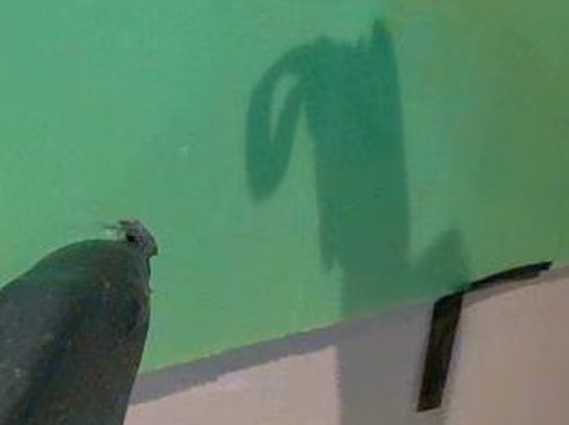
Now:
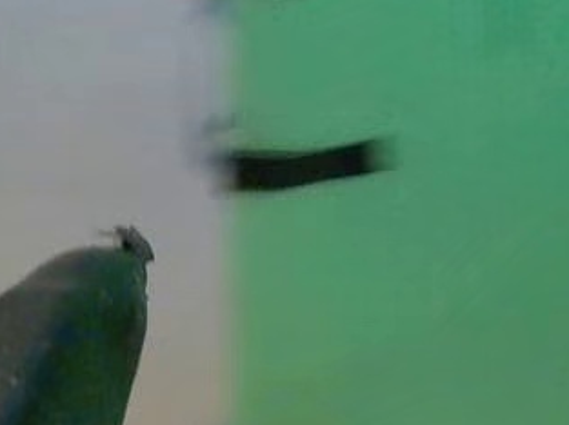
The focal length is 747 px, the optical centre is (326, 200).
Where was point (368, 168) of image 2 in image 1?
out of view
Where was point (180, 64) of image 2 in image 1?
out of view
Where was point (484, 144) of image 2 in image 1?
out of view
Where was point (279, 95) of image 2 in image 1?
out of view
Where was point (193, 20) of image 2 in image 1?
out of view
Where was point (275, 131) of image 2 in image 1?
out of view
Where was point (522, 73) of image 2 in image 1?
out of view
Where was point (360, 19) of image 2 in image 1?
out of view
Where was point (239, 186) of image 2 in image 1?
out of view
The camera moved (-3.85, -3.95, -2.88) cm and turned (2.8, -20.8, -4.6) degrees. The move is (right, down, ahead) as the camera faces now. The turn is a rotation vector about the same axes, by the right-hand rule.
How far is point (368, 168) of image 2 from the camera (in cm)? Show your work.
Match in image 1: out of view, so can't triangulate
Depth ≈ 31.4 cm
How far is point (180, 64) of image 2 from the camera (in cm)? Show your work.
Match in image 1: out of view, so can't triangulate
Depth ≈ 28.5 cm
